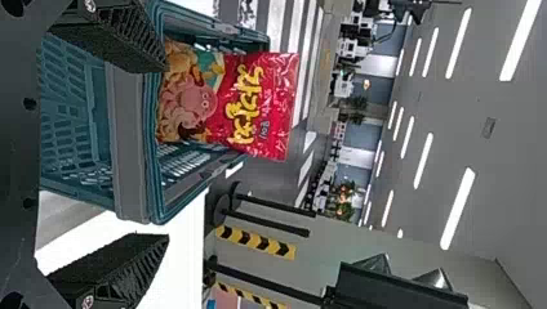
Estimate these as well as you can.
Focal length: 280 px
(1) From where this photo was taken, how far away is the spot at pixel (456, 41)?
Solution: roughly 5.44 m
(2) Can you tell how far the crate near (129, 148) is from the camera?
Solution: roughly 0.24 m
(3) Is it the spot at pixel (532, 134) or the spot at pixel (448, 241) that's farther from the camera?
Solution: the spot at pixel (448, 241)
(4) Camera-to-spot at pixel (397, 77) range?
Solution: roughly 12.51 m
